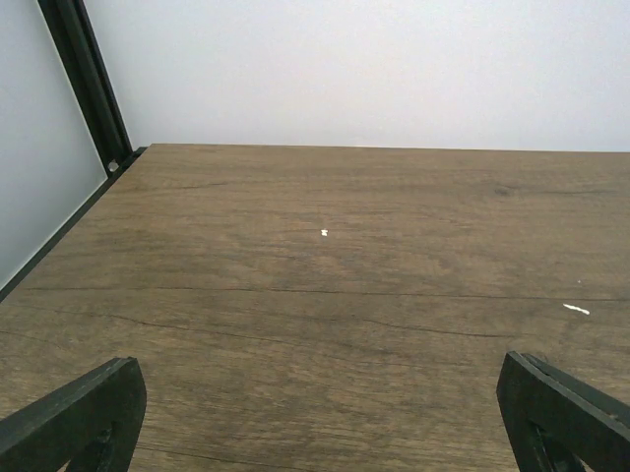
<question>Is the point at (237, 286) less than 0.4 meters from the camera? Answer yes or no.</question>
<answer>yes</answer>
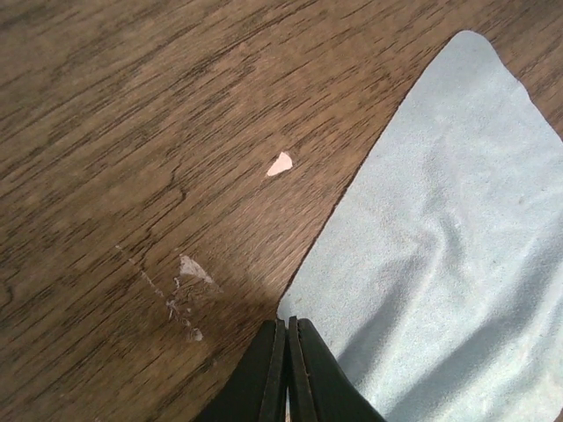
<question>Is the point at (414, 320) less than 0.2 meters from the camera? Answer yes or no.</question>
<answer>yes</answer>
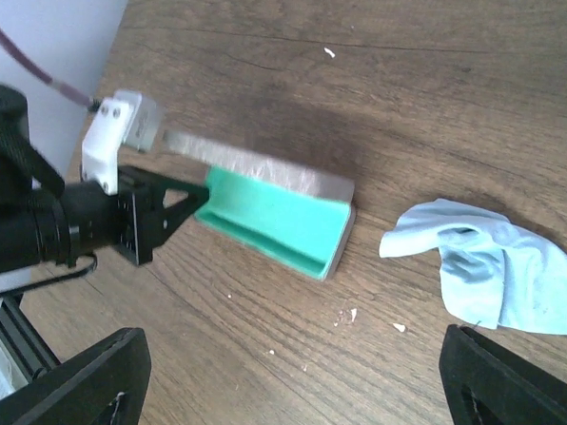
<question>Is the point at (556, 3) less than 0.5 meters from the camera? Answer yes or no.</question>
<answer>yes</answer>
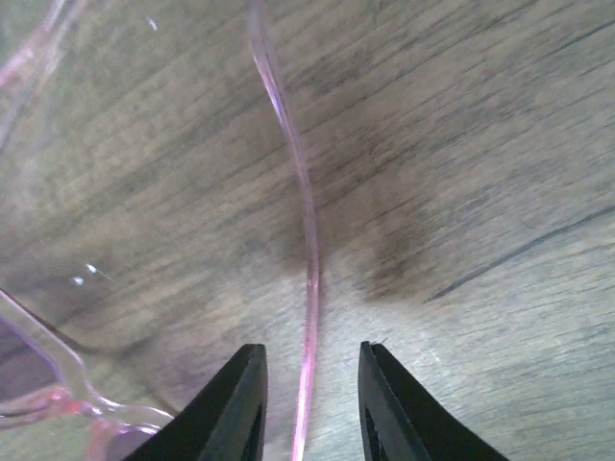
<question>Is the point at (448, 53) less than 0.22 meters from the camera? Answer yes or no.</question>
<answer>yes</answer>
